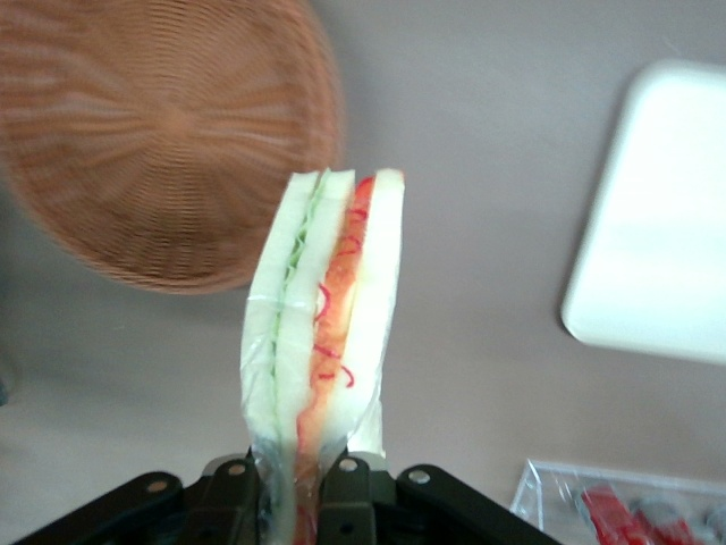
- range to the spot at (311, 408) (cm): 12.2
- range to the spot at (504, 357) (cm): 47.7
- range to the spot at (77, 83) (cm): 38.0
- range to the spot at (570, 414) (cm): 50.0
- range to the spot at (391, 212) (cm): 15.3
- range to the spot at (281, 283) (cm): 13.7
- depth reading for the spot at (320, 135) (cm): 36.4
